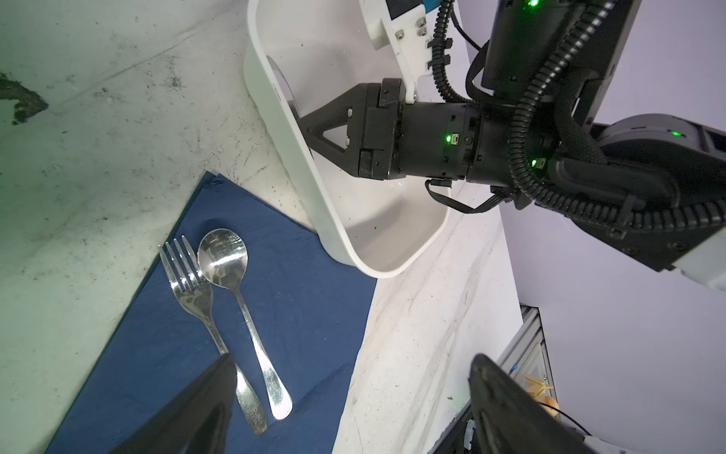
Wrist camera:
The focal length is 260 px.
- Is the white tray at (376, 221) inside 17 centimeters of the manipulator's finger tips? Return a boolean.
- False
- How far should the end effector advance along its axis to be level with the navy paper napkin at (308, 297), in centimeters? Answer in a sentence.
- Looking down the gripper's axis, the fingertips are behind the navy paper napkin at (308, 297) by 13.4 centimeters.
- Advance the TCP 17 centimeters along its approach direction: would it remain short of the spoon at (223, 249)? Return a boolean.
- False
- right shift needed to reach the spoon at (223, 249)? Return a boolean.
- False
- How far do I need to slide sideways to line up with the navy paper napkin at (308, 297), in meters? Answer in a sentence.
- Seen from the wrist camera, the navy paper napkin at (308, 297) is offset from the fingertips by 0.045 meters left.
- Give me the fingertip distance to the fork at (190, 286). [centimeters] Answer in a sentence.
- The distance from the fingertips to the fork at (190, 286) is 16.1 centimeters.
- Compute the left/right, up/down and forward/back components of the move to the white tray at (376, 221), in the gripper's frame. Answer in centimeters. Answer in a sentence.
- The gripper should go 2.8 centimeters right, 5.1 centimeters down and 22.1 centimeters forward.
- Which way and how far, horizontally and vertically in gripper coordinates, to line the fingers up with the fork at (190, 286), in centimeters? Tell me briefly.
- Move the gripper 12.4 centimeters left and 3.9 centimeters down.
